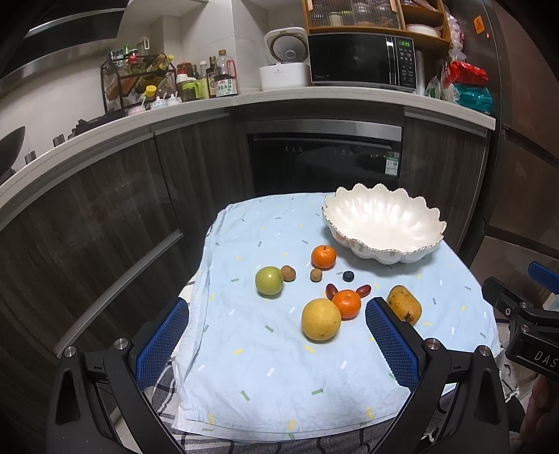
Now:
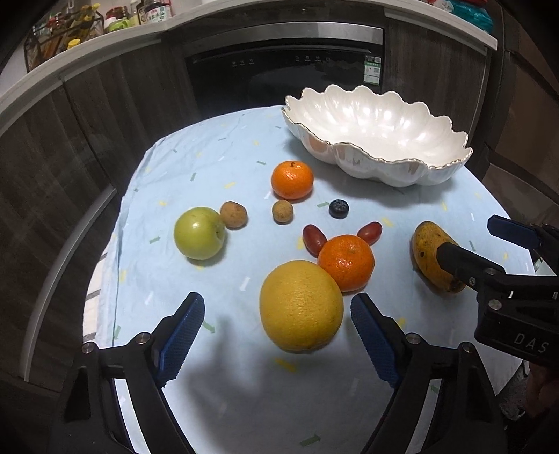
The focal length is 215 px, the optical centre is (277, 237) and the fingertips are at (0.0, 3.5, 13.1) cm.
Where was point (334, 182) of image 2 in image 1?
[348, 259]
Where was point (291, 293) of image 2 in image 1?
[318, 309]
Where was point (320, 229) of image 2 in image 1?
[335, 286]
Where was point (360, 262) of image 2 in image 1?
[352, 303]
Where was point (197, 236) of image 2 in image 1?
[270, 282]
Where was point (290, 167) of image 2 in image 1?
[323, 250]
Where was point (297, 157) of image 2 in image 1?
[328, 241]
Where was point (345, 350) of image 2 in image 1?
[340, 345]
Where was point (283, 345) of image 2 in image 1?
[311, 334]
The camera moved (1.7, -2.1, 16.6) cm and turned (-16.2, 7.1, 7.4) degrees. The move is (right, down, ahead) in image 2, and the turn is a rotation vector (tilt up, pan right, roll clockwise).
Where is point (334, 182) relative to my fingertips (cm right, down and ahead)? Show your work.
Same point in image 1: (348, 259)
Lens distortion: too large to triangulate
Depth by eye ≈ 24.9 cm
Right of the camera ≈ 7.0 cm
Down from the camera ≈ -6.6 cm
Offset = (right, down, depth) - fingertips = (7.0, -6.6, 24.9) - (0.0, 3.5, 13.1) = (7.0, -10.1, 11.8) cm
Between the fingers? no
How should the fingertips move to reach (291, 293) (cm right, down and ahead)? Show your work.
Same point in image 1: (318, 309)
Lens distortion: too large to triangulate
Depth by eye ≈ 11.6 cm
Right of the camera = (x - centre x) × depth / focal length = (291 - 277) × 11.6 / 215 = 0.8 cm
Down from the camera = (y - centre y) × depth / focal length = (293 - 237) × 11.6 / 215 = 3.0 cm
Offset = (right, down, depth) - fingertips = (0.8, 3.0, 11.6) - (0.0, 3.5, 13.1) = (0.8, -0.5, -1.5) cm
Between the fingers? yes
